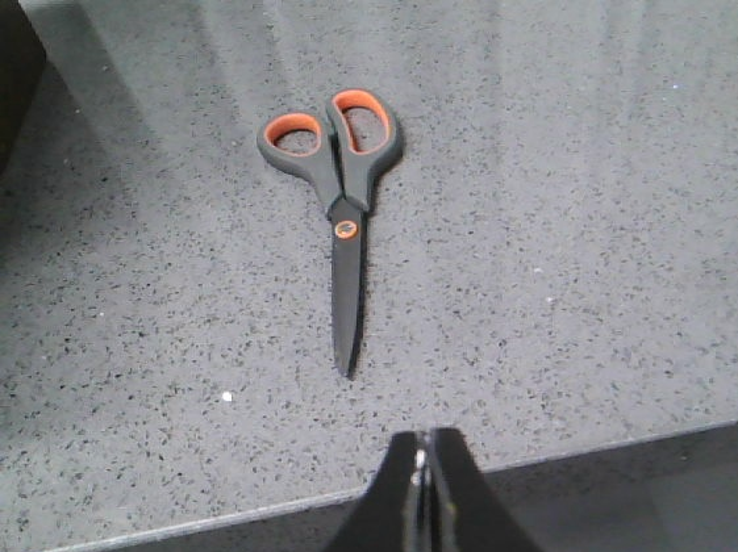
The lateral shift required before the jaws line up with the scissors at (344, 171) is 4 centimeters to the left.
Looking down the gripper's axis, the fingertips are behind the scissors at (344, 171) by 24 centimeters.
The gripper, to aim squarely at the scissors at (344, 171), must move in the image up.
